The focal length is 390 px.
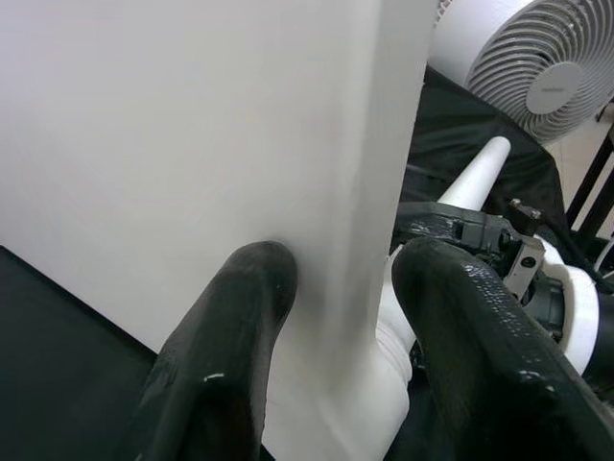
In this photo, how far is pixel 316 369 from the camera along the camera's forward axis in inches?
4.76

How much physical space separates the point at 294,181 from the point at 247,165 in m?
0.014

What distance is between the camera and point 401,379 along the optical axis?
0.149 metres

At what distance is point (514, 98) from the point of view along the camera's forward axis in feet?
1.705

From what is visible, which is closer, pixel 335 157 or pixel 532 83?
pixel 335 157

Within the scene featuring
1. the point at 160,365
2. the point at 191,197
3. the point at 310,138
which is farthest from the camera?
the point at 191,197

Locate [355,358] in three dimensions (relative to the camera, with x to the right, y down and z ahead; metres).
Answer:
(0.014, 0.041, 0.122)

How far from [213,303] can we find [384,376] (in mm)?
95

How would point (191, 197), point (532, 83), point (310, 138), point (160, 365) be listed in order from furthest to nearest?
point (532, 83)
point (191, 197)
point (310, 138)
point (160, 365)

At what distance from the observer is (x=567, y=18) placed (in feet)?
1.534

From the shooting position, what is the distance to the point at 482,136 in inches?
18.48

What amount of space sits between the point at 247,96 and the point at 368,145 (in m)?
0.029

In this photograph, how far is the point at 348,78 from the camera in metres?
0.073

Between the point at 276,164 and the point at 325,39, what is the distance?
0.029 metres

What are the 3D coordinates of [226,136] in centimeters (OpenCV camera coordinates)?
(-2.0, -2.2, 9.4)

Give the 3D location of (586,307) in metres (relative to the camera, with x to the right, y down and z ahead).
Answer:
(0.118, 0.034, 0.164)

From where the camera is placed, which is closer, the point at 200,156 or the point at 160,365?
the point at 160,365

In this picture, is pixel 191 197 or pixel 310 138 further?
pixel 191 197

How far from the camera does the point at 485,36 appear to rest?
49.2 cm

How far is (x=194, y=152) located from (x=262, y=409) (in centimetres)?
6.5

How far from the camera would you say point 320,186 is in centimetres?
8.6

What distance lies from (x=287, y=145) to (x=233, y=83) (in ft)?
0.061

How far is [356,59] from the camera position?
7.1 centimetres
